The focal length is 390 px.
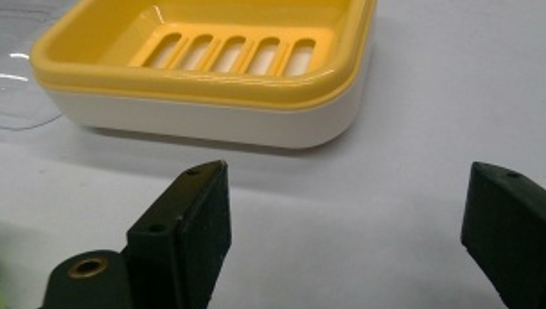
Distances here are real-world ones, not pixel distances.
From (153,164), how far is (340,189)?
77mm

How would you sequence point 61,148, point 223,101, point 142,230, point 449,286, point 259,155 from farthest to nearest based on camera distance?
point 61,148
point 259,155
point 223,101
point 449,286
point 142,230

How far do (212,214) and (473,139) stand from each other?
108 millimetres

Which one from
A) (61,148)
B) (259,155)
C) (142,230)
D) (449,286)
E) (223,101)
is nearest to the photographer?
(142,230)

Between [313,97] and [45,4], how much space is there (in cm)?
23.2

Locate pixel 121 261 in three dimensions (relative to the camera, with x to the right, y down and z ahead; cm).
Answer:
(-2.6, 1.8, 6.9)

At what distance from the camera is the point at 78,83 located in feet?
0.50

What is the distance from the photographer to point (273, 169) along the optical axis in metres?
0.15

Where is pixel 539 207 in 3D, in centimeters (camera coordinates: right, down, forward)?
(5.1, 1.0, 6.9)

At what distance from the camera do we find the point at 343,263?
0.397 ft

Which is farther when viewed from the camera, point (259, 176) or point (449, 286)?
point (259, 176)

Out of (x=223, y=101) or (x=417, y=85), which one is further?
(x=417, y=85)

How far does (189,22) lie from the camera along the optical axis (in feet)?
0.69

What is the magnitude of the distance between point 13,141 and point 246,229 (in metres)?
0.12

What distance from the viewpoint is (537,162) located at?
13.2 centimetres

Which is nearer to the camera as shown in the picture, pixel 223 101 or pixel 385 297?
pixel 385 297

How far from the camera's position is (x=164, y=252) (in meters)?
0.07

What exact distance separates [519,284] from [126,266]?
7.4 cm

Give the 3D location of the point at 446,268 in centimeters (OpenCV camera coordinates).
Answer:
(5.3, 3.5, 11.3)

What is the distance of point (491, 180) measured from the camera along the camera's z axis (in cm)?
8.2

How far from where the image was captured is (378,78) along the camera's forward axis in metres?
0.17

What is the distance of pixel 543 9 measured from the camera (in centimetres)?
18.9

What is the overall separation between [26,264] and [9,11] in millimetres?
204
